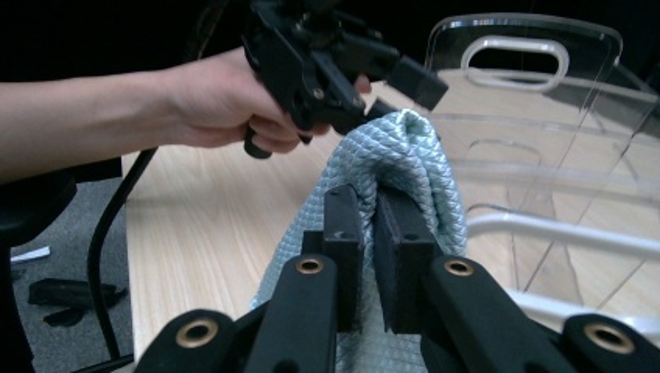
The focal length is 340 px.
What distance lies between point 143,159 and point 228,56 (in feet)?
0.437

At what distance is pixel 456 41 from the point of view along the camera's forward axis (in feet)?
0.926

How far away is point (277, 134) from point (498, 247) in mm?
196

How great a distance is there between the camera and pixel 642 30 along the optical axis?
1.273 meters

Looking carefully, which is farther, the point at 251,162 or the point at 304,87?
the point at 251,162

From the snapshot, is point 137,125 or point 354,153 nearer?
point 354,153

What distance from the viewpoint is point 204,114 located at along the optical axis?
0.214m

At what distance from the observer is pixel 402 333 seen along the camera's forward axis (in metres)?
0.076

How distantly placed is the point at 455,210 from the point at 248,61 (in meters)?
0.149

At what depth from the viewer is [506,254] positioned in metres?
0.267

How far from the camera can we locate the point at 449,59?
292mm

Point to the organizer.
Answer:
(545,117)

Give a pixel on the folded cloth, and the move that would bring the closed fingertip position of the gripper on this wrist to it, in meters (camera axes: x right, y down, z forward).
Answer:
[405,163], offset (0.012, -0.013, -0.021)

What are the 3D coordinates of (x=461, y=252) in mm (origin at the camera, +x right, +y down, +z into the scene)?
(39, 20, 100)

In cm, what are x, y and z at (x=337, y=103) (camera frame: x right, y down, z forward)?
(0.4, -4.1, 16.6)

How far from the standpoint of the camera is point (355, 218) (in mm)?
82

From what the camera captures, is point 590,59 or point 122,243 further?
point 122,243

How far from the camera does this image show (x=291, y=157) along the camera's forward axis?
37.3 centimetres
